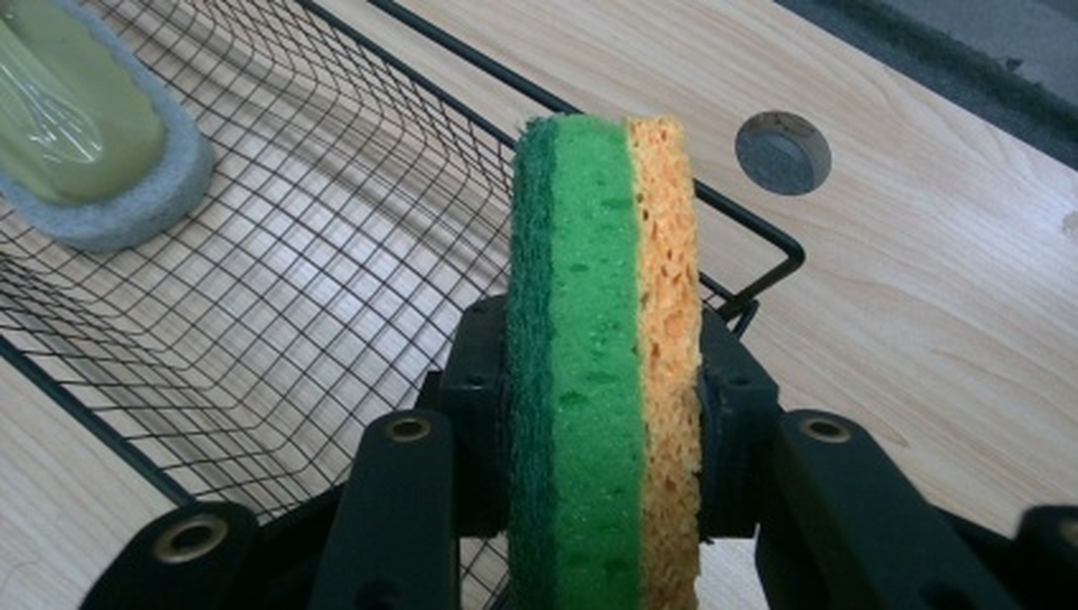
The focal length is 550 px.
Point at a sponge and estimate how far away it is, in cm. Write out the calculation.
Pixel: (603, 306)
Opposite edges: (509, 362), (697, 362)
Span in pixels = 697 - 509 = 188 px
Actual span ≈ 2.7 cm
Depth = focal length × actual span / span in pixels = 550 × 2.7 / 188 = 7.9 cm
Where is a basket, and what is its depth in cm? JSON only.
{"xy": [227, 341], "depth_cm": 23.6}
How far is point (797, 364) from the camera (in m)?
0.244
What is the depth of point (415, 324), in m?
0.242
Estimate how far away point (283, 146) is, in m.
0.265
